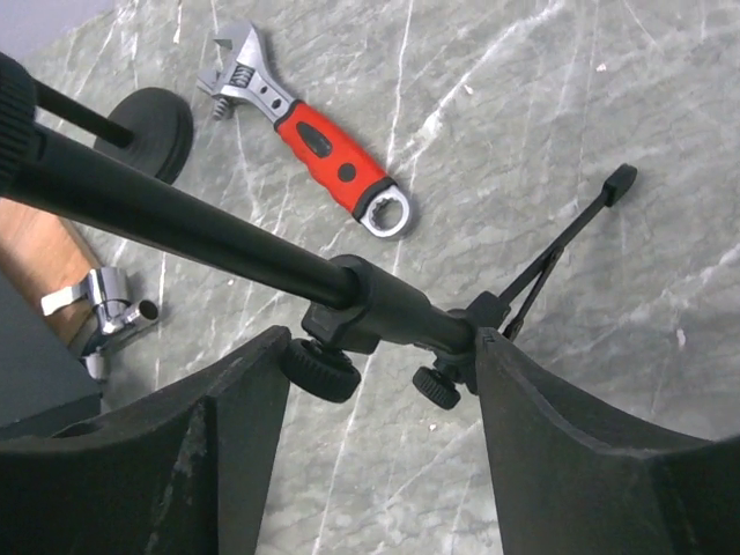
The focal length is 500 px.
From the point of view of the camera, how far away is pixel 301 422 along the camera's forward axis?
1.006 ft

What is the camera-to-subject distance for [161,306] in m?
0.390

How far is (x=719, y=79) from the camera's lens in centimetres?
23.9

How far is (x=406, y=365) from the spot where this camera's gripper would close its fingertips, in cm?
13.8

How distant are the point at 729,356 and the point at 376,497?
18.7 centimetres

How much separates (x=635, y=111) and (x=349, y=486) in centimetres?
25.6

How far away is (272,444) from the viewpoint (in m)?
0.130

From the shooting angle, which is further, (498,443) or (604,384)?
(604,384)

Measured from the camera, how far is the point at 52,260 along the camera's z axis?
0.450 m

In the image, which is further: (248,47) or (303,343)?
(248,47)

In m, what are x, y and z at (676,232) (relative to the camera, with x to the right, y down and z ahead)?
(0.148, -0.021, 0.232)

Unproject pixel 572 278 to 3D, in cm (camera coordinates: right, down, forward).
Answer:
(10.4, 0.0, 25.0)

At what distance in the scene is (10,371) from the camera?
34.6 cm

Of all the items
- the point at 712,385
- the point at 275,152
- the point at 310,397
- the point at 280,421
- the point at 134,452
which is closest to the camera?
the point at 134,452

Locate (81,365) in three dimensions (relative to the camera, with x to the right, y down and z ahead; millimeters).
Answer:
(-203, 62, 365)

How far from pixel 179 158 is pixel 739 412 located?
0.406 m

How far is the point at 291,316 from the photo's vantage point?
1.080 feet

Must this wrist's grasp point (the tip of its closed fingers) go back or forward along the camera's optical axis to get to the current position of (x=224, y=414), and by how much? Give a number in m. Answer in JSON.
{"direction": "back", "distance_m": 0.055}

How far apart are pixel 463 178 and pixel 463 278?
0.199ft

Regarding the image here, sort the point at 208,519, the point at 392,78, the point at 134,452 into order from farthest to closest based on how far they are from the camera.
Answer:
the point at 392,78 > the point at 208,519 > the point at 134,452

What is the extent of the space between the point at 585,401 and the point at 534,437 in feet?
0.050

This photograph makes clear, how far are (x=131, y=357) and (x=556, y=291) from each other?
31.4 centimetres

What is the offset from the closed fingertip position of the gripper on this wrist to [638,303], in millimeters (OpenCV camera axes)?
(126, -5, 84)

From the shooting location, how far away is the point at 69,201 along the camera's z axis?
77 mm

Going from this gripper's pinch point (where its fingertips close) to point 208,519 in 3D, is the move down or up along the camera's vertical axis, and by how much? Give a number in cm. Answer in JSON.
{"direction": "down", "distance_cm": 2.4}

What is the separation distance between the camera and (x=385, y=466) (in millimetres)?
274

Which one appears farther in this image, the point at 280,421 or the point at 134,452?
the point at 280,421
